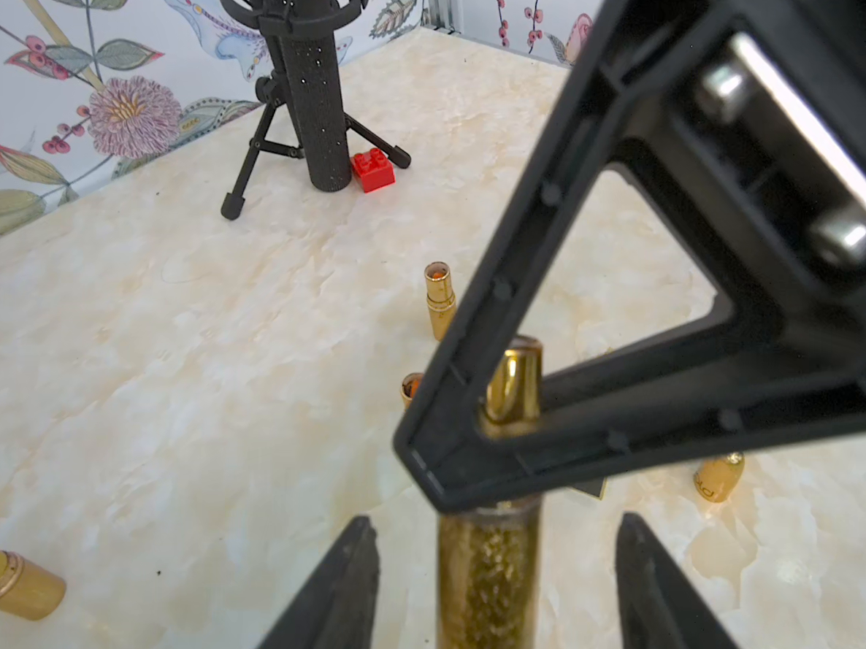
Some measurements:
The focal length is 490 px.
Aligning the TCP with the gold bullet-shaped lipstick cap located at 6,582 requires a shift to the left.
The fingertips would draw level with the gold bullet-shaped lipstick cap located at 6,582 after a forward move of 7.5 cm.
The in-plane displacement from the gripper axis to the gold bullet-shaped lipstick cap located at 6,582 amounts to 22.3 cm to the left and 13.2 cm down.
